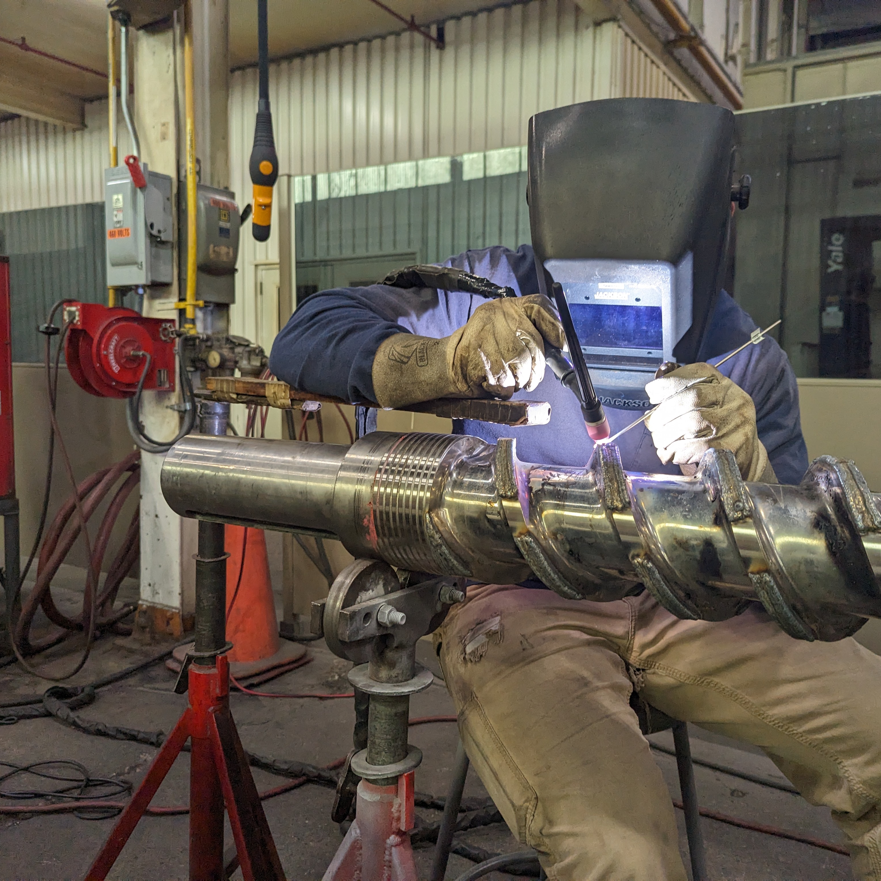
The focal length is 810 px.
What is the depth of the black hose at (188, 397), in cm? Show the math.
Edge pixels: (149, 357), (149, 453)
Real size: about 32.9 cm
Apparent size = 453 - 357 = 96 px
Distance from the camera = focal length * real size / apparent size = 810 * 32.9 / 96 = 277.6 cm
